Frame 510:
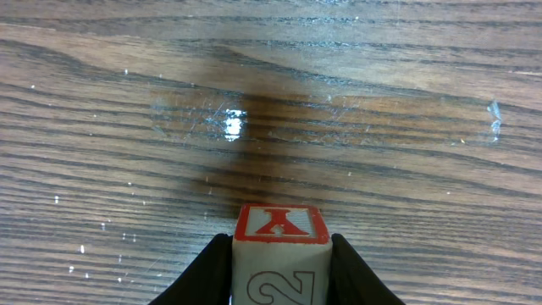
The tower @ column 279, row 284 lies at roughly 8 cm from the camera.
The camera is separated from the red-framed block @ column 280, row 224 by 9 cm.
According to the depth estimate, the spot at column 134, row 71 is 10 cm from the camera.
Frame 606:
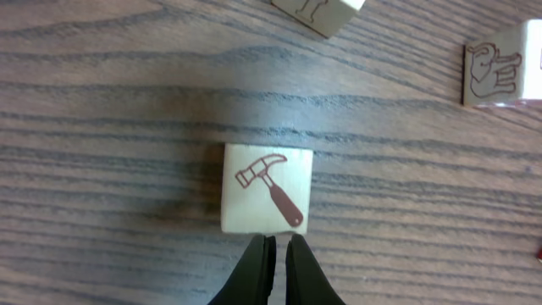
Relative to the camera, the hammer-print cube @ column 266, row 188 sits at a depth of 9 cm.
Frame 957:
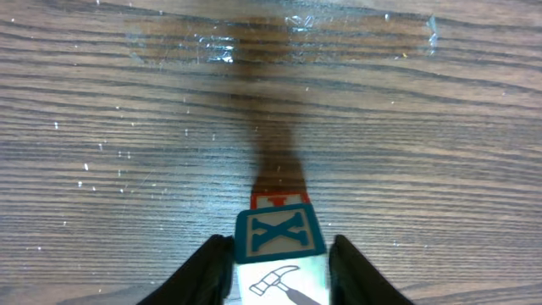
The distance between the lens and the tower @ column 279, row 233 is 10 cm.
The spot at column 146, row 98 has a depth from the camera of 12 cm.
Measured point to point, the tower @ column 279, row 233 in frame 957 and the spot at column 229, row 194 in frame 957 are 5 cm apart.
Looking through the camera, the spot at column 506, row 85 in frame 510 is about 10 cm away.
